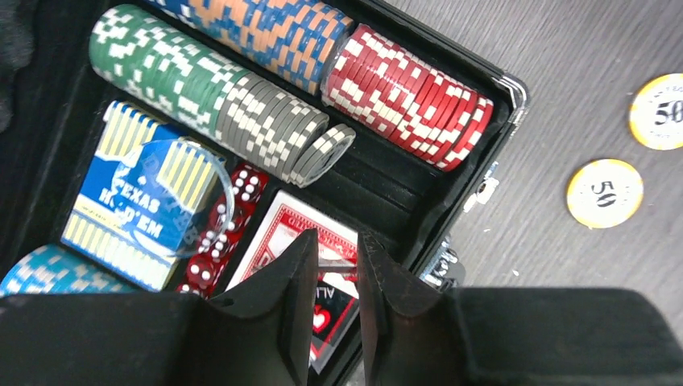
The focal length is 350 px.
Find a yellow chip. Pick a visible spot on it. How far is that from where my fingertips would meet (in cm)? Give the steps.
Where the fingertips would meet: at (334, 237), depth ≈ 14.9 cm
Yellow chip: at (606, 185), depth ≈ 19.4 cm
Ahead = object depth - fingertip depth = 19.4 - 14.9 = 4.5 cm
Right of the fingertips ≈ 15.2 cm
Down from the fingertips ≈ -2.3 cm
Distance = √(ahead² + right² + down²) = √(4.5² + 15.2² + (-2.3)²) = 16.0 cm
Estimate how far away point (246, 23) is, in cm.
15.1
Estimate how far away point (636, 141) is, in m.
0.191
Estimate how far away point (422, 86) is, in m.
0.150
